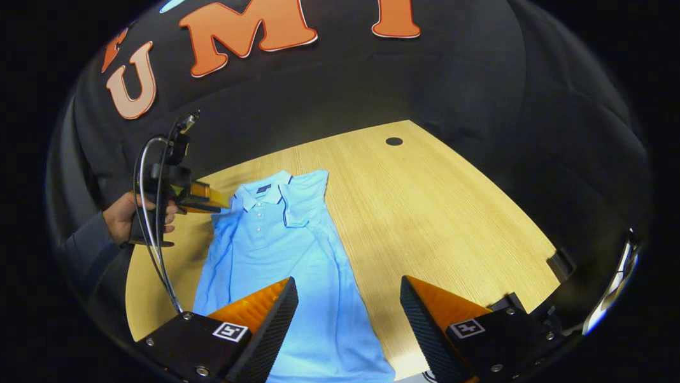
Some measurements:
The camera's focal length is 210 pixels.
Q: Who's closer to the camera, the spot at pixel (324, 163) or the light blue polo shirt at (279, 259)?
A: the light blue polo shirt at (279, 259)
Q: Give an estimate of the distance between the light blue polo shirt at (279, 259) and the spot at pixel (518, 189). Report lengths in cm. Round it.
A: Roughly 86 cm in a straight line.
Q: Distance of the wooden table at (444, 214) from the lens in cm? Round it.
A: It's about 35 cm away.
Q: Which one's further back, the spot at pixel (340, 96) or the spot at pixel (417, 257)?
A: The spot at pixel (340, 96) lies farther out.
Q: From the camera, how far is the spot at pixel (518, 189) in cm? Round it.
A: The depth is 57 cm.
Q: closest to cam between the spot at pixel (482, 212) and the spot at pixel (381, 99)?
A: Should be the spot at pixel (482, 212).
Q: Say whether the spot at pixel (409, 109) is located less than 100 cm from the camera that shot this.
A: yes
